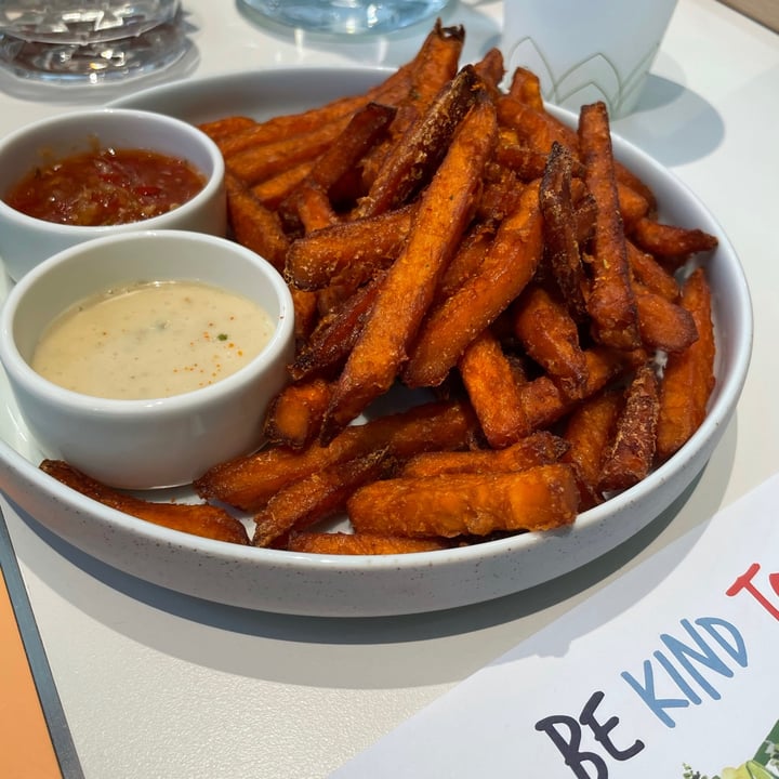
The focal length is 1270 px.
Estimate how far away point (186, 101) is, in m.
0.444
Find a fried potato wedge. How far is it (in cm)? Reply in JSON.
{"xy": [417, 272], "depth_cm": 31.9}
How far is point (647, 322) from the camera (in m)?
0.336
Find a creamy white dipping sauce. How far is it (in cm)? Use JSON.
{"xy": [153, 341], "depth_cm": 35.0}
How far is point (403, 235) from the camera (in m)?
0.334
